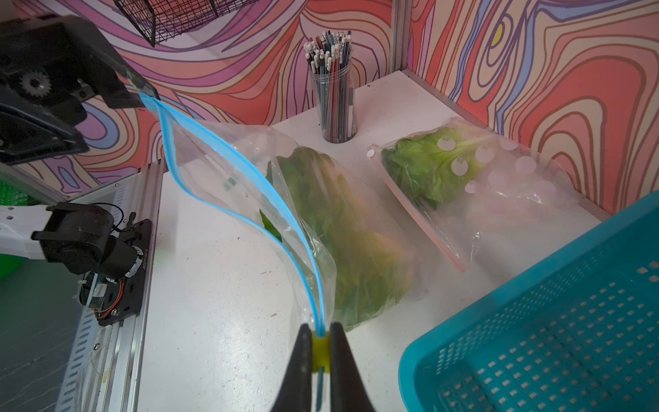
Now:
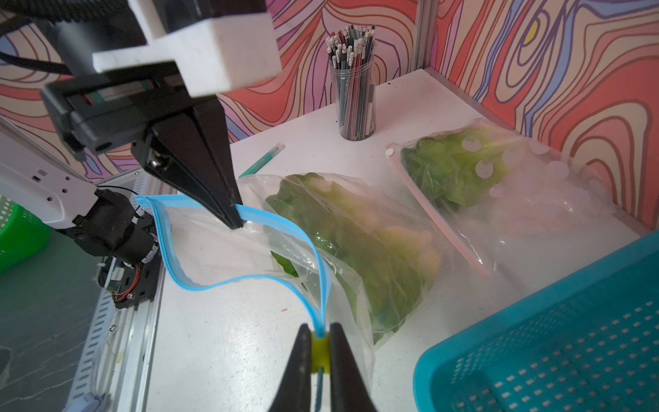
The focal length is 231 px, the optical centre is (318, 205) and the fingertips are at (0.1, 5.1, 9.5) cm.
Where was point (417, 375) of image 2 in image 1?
[402, 369]
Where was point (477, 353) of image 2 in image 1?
[464, 338]
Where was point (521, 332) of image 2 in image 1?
[506, 314]
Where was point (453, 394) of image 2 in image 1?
[439, 384]
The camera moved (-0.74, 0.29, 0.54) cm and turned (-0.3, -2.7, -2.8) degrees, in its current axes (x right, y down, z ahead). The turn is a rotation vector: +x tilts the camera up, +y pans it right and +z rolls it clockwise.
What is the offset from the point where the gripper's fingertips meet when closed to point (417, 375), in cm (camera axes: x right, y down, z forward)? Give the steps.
Match in image 1: (402, 369)
Lens distortion: small
Without the rotation = (402, 369) rotated by (0.3, 2.7, 2.8) degrees = (406, 374)
Shift in x = 406 - 417 = -11 px
Pixels from centre = 406 - 318 = 88 px
Depth = (focal length · move right - pixels from centre · move ahead) / shift = (231 · (-0.74) - 88 · 0.54) / (-11) = (-170.94 - 47.52) / (-11) = -218.46 / (-11) = 19.9 cm
Right of the camera ≈ 8.5 cm
Down from the camera ≈ 13.7 cm
Offset = (right, down, depth) - fingertips = (8.5, 13.7, 19.9) - (0.1, 5.1, 9.5) = (8.4, 8.6, 10.4) cm
Between the fingers? no
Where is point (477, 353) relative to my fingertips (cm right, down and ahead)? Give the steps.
Match in image 1: (464, 338)
Lens distortion: small
Without the rotation = (464, 338) rotated by (0.3, 2.7, 2.8) degrees = (472, 348)
Shift in x = 472 - 477 = -5 px, too small to triangulate
Estimated depth ≈ 21.6 cm
Right of the camera ≈ 14.9 cm
Down from the camera ≈ 12.9 cm
Offset = (right, down, depth) - fingertips = (14.9, 12.9, 21.6) - (0.1, 5.1, 9.5) = (14.8, 7.8, 12.1) cm
Between the fingers? no
